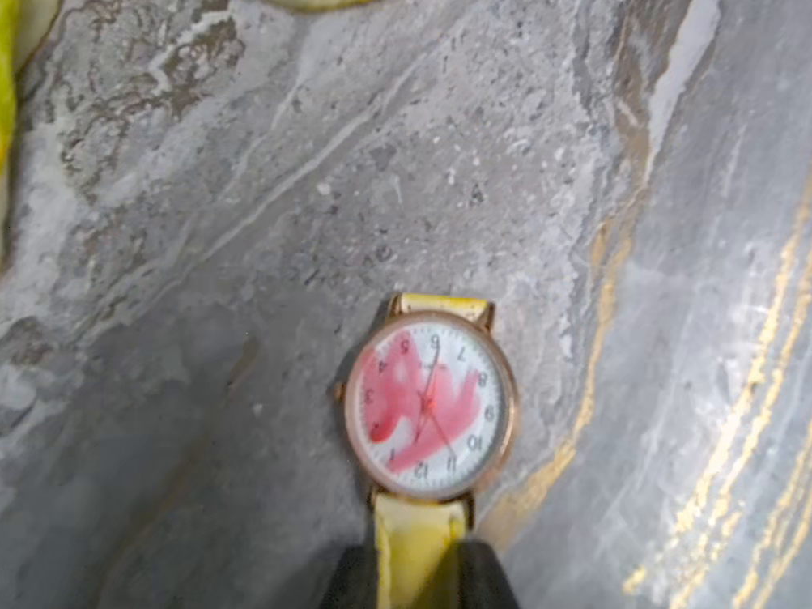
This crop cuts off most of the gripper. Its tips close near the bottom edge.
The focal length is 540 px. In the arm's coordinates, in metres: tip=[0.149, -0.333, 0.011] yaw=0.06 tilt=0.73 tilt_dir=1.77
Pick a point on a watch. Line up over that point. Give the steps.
Watch: at (429, 400)
Where the gripper would land: (426, 578)
Offset right in the picture ≈ 0.001 m
Offset up in the picture ≈ 0.028 m
Picture right, in the arm's axes = (cos(yaw), sin(yaw)) = (cos(0.06), sin(0.06)) = (0.998, 0.060)
Picture up, in the arm's axes = (-sin(yaw), cos(yaw)) = (-0.060, 0.998)
Move = offset right * picture right + offset up * picture up = 0.001 * (0.998, 0.060) + 0.028 * (-0.060, 0.998) = (-0.001, 0.028) m
Goal = tip + move = (0.149, -0.333) + (-0.001, 0.028) = (0.148, -0.305) m
Length of the move = sqrt((-0.001)^2 + 0.028^2) = 0.028 m
Lined up to begin with (within 0.02 m)? 0.028 >= 0.02, so no
